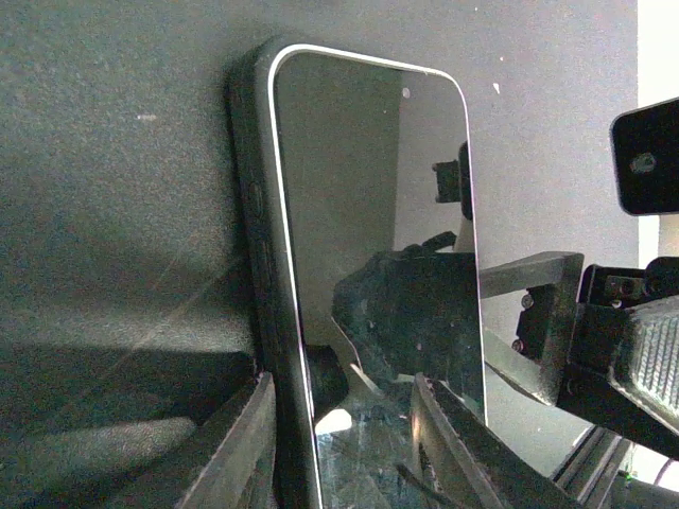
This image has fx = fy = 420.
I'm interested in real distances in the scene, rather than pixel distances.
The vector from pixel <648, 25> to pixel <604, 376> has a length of 71 centimeters.
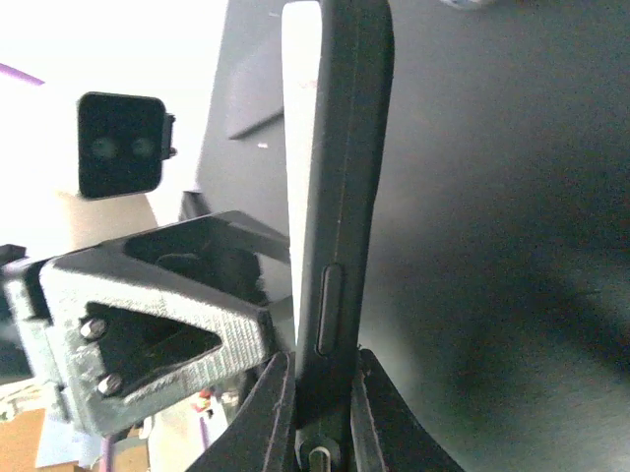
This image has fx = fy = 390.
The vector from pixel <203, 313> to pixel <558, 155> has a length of 12 centimeters.
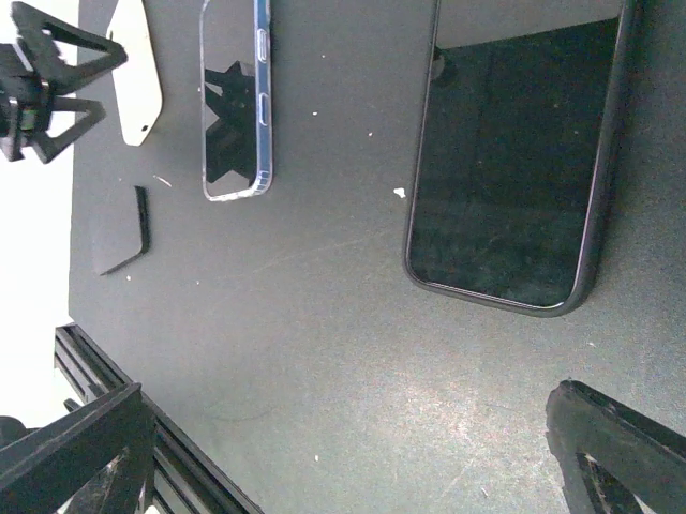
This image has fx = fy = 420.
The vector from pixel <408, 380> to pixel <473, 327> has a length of 4 centimeters.
